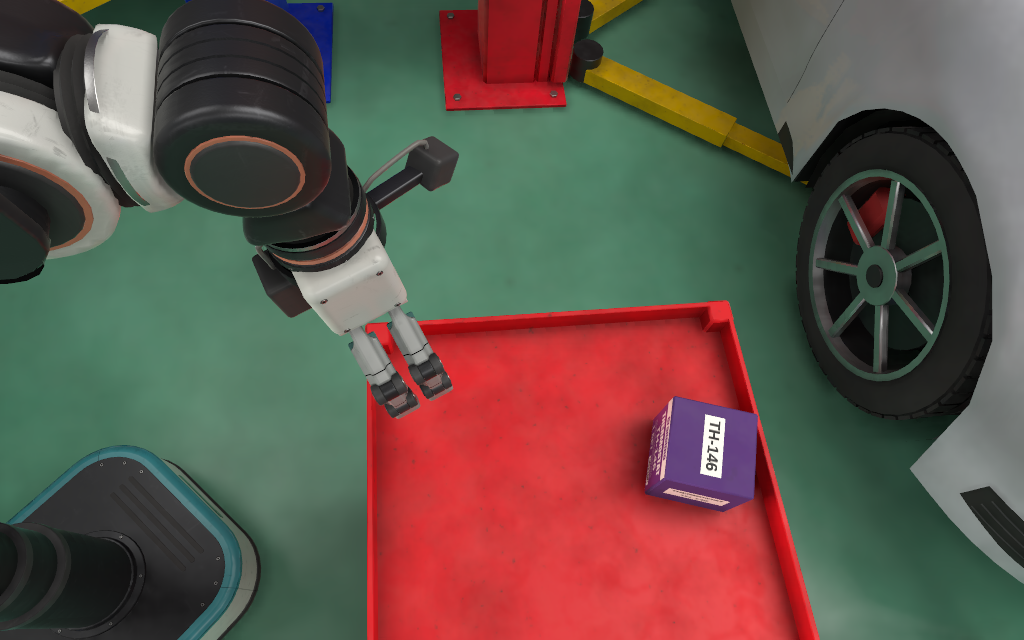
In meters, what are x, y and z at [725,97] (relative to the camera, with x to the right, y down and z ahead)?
(0.732, -0.763, 2.173)

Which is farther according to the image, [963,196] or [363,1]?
[363,1]

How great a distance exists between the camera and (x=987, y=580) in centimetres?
153.9

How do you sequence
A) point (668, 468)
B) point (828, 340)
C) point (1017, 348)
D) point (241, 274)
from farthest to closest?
1. point (241, 274)
2. point (828, 340)
3. point (1017, 348)
4. point (668, 468)

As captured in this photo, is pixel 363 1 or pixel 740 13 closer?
pixel 740 13

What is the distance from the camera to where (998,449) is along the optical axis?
120.2 cm

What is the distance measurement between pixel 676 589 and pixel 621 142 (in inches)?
65.90

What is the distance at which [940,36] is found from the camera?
1220 mm

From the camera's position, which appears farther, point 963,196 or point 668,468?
point 963,196

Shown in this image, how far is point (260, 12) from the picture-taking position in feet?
0.880

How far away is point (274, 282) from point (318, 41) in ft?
6.790

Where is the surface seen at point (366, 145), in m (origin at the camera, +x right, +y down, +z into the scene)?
(-0.459, -0.550, 1.997)

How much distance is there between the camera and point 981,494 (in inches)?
51.12

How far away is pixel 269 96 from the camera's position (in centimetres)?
25.0

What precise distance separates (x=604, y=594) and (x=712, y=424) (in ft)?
0.650

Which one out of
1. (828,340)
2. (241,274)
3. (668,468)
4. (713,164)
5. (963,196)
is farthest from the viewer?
(713,164)

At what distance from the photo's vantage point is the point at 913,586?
1.523 metres

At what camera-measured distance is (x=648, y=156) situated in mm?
2042

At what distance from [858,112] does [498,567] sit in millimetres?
1482

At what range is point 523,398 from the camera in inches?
27.76

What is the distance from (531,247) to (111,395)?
117.9cm

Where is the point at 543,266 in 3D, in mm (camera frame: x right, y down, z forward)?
(92, -156, 1845)

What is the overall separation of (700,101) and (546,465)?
1.718 metres
